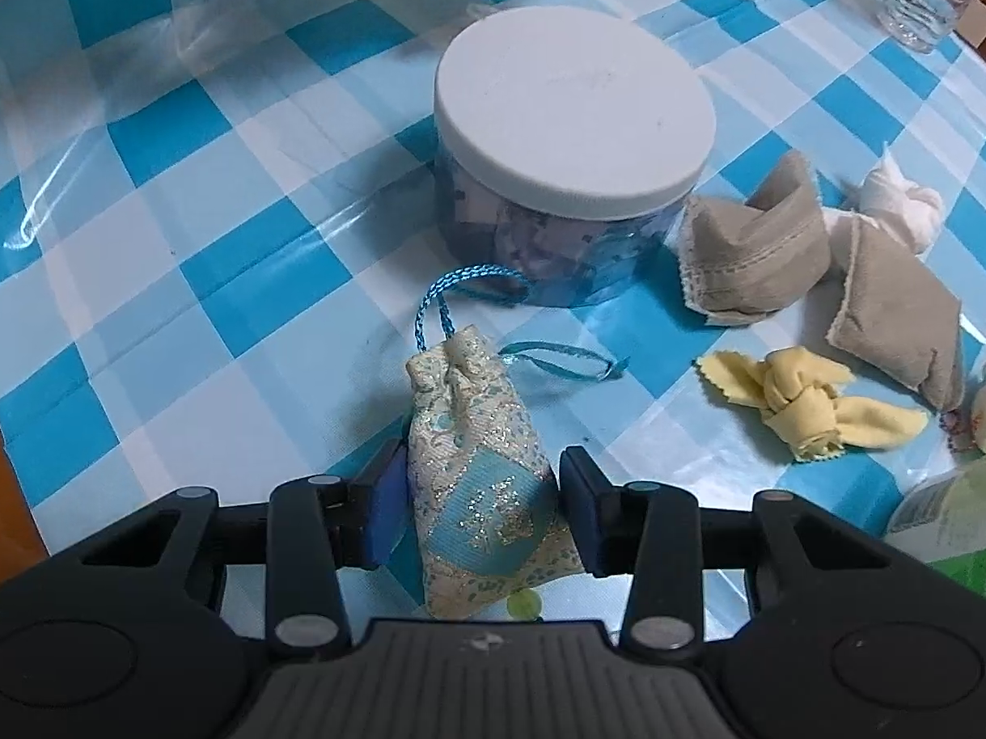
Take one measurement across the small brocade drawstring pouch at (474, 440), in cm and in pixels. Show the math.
Real span ≈ 3.1 cm
Endpoints: (408, 454), (535, 429)
Apparent span = sqrt((535 - 408)^2 + (454 - 429)^2) = 129 px
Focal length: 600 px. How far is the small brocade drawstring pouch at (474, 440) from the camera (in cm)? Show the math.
Distance from the camera = focal length * real span / apparent span = 600 * 3.1 / 129 = 14.4 cm
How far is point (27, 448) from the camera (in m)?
0.179
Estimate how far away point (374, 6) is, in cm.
30.3
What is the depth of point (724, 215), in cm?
20.8
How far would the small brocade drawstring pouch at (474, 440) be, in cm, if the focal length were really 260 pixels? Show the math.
Distance from the camera = focal length * real span / apparent span = 260 * 3.1 / 129 = 6.2 cm
